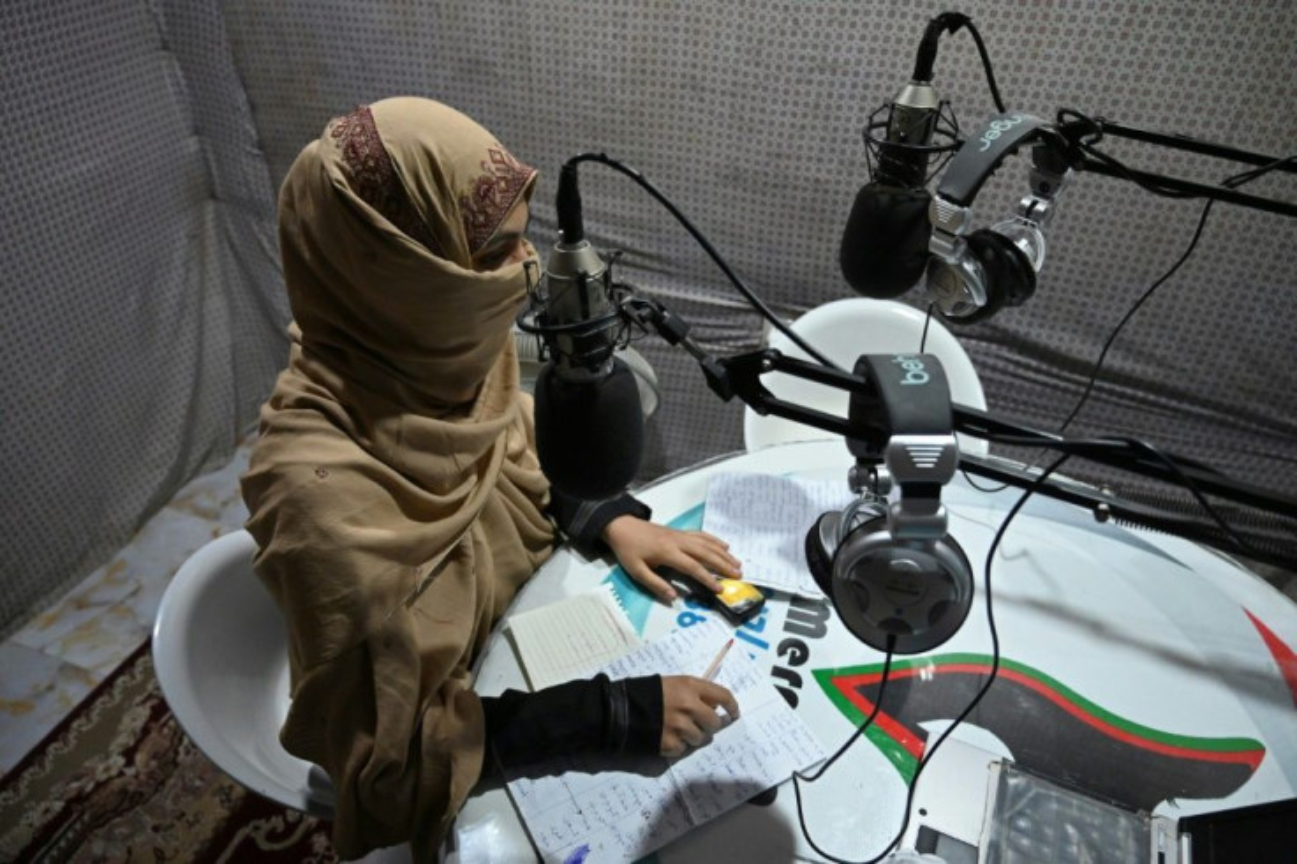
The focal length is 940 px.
Guess how far the black headphones seen at (908, 531) is from the lens.
(1) 59.4 centimeters
(2) 183.5 centimeters
(3) 322.6 centimeters
(4) 104.4 centimeters
Answer: (1) 59.4 centimeters
I'm about to grab the microphone windscreen seen at (589, 432). How wide is it?
(1) 4.4 centimeters
(2) 7.8 centimeters
Answer: (2) 7.8 centimeters
What is the maximum extent of the black headphones seen at (908, 531)?
(1) 63.3 centimeters
(2) 114.2 centimeters
(3) 19.4 centimeters
(4) 35.1 centimeters
Answer: (3) 19.4 centimeters
Can the hand, opened 5 centimeters, get around the headphone ear cup seen at (899, 589)?
(1) Yes
(2) No
Answer: (2) No
Give me the depth of the headphone ear cup seen at (899, 589).
(1) 40.0 centimeters
(2) 98.5 centimeters
(3) 62.8 centimeters
(4) 25.5 centimeters
Answer: (3) 62.8 centimeters
Please determine how far apart the headphone ear cup seen at (899, 589) and the microphone windscreen seen at (589, 432) are.
(1) 11.1 centimeters
(2) 35.4 centimeters
(3) 24.1 centimeters
(4) 16.4 centimeters
Answer: (3) 24.1 centimeters
